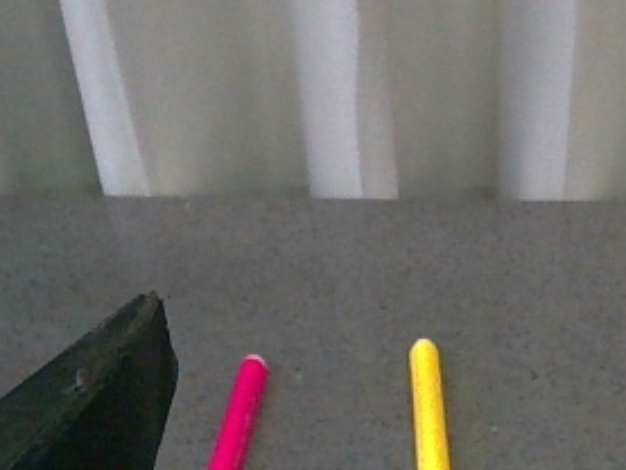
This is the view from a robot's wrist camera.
In the actual world, the spot at [482, 326] is how far from the spot at [154, 23] (millimeters)? Format: JSON
Answer: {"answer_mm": 292}
Estimate the camera's range to the spot at [482, 326]. I need it in millimeters. Format: JSON
Answer: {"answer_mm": 532}
Which is further into the scene, the spot at [132, 114] or the spot at [93, 412]? Format: JSON
Answer: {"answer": "spot at [132, 114]"}
In this picture, how far from the camera is the spot at [507, 50] (millimeters)? Format: JSON
Answer: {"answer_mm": 596}
Range to the spot at [154, 23] (millimeters)? Format: JSON
Answer: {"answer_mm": 608}
Distance from camera to the spot at [520, 64]: does it exceed 300 millimetres? Format: JSON
Answer: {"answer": true}
Estimate the true distance between the spot at [507, 50] and the spot at [532, 80]. I need it in millimeters. Format: JSON
Answer: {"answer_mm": 26}
